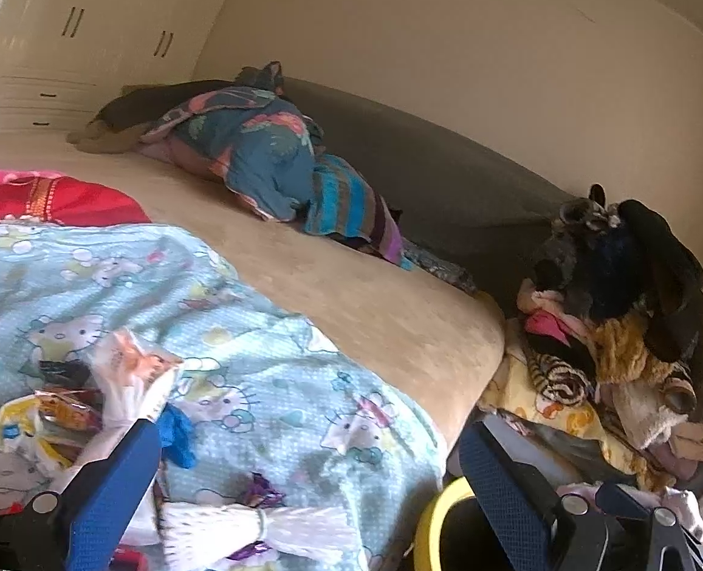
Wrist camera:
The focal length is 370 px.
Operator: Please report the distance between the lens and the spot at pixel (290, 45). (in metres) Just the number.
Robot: 2.15
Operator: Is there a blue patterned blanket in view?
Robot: yes
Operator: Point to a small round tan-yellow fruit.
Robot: can't see any small round tan-yellow fruit
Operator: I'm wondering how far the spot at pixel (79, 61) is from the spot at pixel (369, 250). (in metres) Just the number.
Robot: 2.41
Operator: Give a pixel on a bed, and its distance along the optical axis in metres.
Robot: (374, 300), 0.86 m
